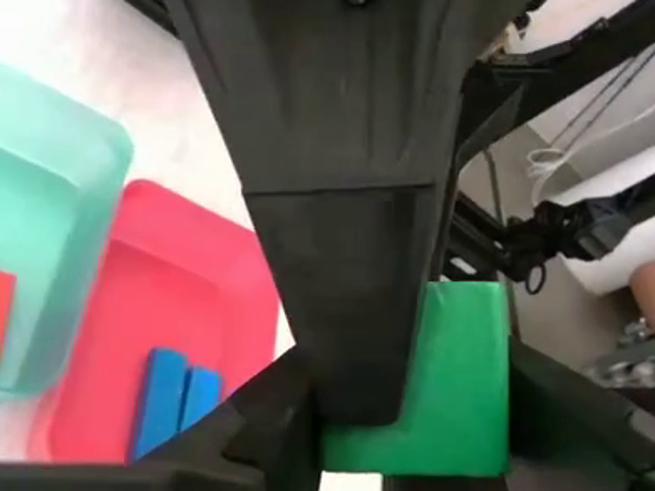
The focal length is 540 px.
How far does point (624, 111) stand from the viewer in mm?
3025

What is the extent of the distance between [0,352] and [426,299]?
0.302m

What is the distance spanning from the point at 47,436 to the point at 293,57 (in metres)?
0.327

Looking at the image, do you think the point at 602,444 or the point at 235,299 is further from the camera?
the point at 235,299

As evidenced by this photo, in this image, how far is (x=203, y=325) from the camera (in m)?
0.417

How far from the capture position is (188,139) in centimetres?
48.8

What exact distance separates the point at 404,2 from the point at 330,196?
0.080 feet

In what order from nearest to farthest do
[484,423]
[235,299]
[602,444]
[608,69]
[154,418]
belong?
1. [602,444]
2. [484,423]
3. [154,418]
4. [235,299]
5. [608,69]

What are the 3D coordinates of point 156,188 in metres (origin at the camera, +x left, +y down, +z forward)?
(0.112, -0.037, 0.361)

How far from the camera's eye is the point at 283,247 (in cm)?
7.4

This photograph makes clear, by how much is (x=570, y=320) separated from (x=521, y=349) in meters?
3.023

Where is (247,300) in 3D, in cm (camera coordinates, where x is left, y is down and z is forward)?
(6.3, 4.3, 42.5)

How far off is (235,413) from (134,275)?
0.349 meters

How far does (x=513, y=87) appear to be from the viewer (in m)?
0.549

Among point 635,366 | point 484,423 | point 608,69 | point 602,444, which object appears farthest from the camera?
point 635,366

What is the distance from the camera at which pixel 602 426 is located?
0.065 m

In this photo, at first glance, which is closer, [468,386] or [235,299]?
[468,386]

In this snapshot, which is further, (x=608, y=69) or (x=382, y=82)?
(x=608, y=69)

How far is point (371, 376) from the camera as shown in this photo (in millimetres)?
82

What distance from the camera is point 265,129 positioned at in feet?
0.223

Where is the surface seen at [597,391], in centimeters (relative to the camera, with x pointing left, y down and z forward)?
(-3.8, 2.1, 7.5)

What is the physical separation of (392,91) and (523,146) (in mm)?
3543

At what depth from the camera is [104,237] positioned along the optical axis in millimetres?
328
